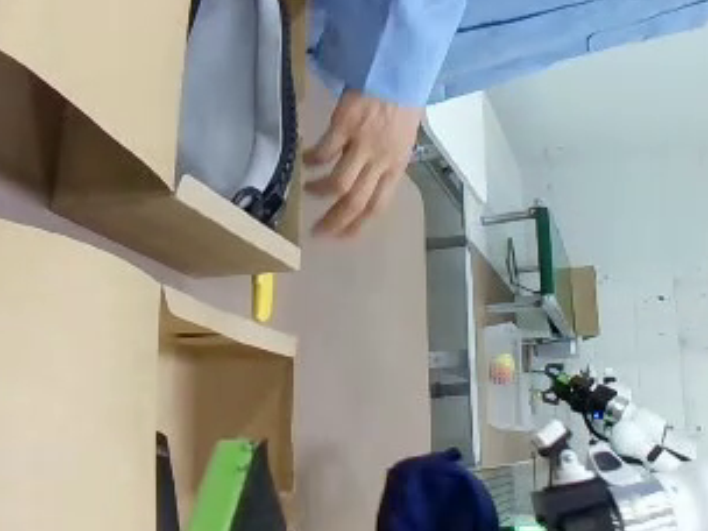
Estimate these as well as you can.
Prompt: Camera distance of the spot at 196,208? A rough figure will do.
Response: That's 471 millimeters.

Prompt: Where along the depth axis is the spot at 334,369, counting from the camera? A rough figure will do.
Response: It's roughly 891 millimeters from the lens.

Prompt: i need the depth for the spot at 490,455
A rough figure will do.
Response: Depth: 2182 millimeters.

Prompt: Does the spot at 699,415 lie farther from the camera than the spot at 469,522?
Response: Yes.

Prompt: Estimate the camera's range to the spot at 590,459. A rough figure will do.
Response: The camera is 771 millimeters from the spot at 590,459.

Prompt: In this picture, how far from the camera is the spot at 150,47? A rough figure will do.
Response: Maybe 414 millimeters.

